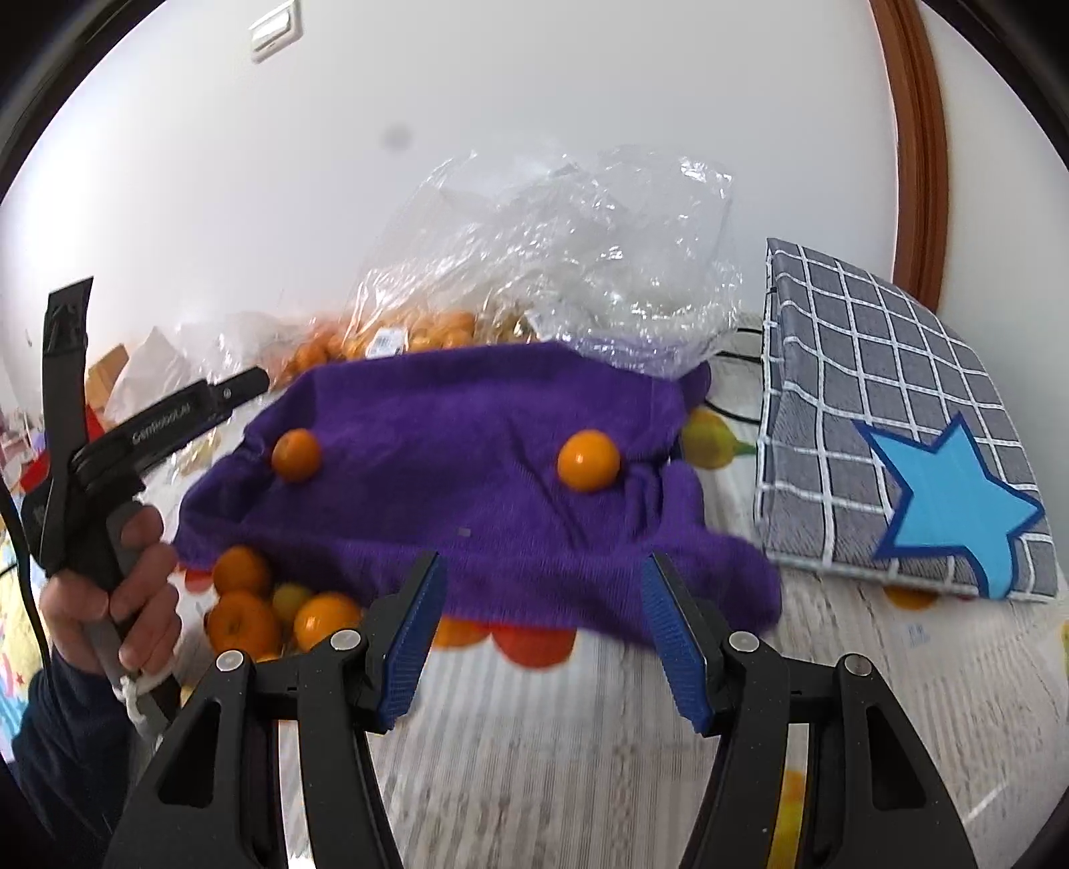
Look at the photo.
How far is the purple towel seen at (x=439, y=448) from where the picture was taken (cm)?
28.4 centimeters

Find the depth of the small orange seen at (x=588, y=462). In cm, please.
21.8 centimeters

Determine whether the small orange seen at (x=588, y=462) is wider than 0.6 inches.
yes

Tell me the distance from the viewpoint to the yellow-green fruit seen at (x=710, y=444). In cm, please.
25.8 centimeters

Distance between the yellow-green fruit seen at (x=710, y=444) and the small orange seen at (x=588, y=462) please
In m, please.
0.097 meters

